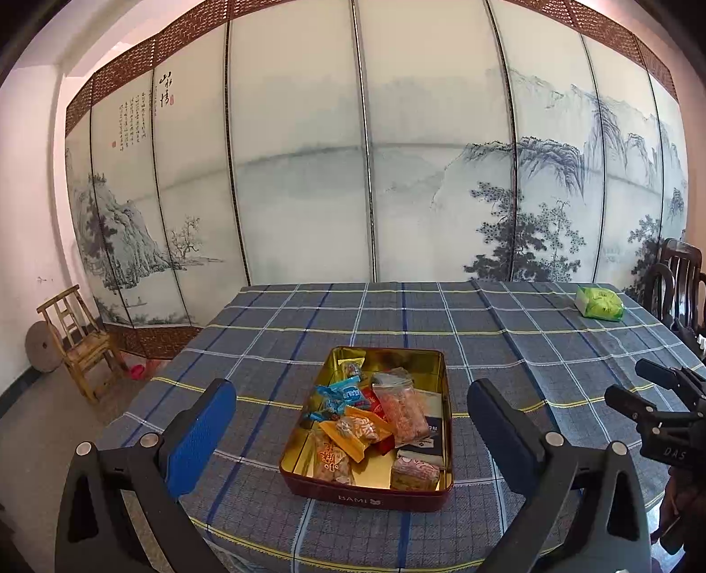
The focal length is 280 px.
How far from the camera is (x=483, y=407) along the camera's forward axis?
0.281ft

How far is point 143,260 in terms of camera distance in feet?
3.729

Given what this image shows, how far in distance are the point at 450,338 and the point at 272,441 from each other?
373mm

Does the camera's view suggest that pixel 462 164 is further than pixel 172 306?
No

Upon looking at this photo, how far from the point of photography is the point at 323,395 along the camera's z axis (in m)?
0.353

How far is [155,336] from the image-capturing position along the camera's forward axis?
1.313 meters

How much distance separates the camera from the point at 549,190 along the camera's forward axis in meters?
0.752

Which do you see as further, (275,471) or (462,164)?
(462,164)

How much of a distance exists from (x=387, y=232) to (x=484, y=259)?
0.352 m

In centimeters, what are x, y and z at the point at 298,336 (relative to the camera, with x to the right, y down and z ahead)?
(-11.2, 10.3, 55.8)

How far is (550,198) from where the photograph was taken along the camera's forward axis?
762 mm

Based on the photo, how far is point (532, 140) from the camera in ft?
2.276

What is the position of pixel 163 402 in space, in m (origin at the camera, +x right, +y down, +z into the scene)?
(-0.331, 0.197, 0.365)

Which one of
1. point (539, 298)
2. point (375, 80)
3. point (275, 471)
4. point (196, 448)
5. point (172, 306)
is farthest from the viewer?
point (172, 306)

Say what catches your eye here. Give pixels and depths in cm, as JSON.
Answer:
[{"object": "red tin", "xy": [375, 493], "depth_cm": 20.0}]

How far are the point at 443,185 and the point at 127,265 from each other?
1.586 meters

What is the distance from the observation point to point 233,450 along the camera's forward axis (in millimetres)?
289

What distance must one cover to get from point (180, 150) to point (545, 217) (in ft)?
4.769
